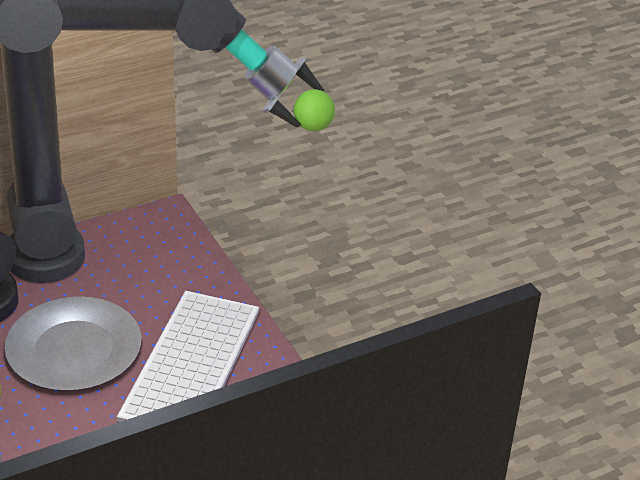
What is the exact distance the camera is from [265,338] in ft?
7.296

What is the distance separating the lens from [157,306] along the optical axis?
89.46 inches

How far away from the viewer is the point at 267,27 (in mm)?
4786

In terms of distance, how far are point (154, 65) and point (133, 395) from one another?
1.996ft

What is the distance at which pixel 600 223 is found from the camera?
4008 millimetres

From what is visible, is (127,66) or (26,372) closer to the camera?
(26,372)

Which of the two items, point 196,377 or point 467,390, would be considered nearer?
point 467,390

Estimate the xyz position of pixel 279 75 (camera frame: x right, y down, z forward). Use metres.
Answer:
(-0.067, -0.271, 2.258)

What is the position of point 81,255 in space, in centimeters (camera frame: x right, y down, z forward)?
(-40.5, 2.6, 232.8)

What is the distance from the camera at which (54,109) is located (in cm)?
214.8

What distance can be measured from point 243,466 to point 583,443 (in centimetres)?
205.3

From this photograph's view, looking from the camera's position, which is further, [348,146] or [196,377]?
[348,146]

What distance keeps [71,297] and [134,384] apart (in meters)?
0.228

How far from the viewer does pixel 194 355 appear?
2.163m

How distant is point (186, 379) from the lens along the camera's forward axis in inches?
83.67

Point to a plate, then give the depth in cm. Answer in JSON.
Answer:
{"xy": [73, 343], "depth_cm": 219.1}

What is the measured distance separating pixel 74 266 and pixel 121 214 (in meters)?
0.178

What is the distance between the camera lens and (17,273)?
230.4 cm
